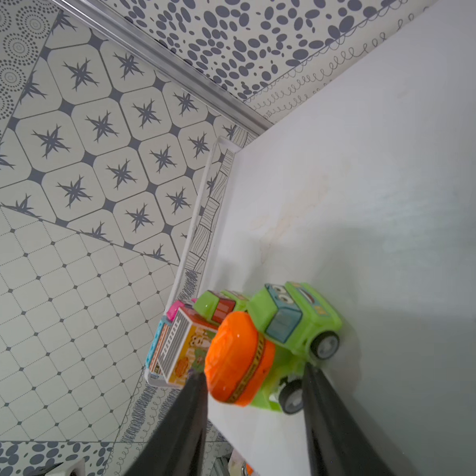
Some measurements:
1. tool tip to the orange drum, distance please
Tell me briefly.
Roughly 0.011 meters.
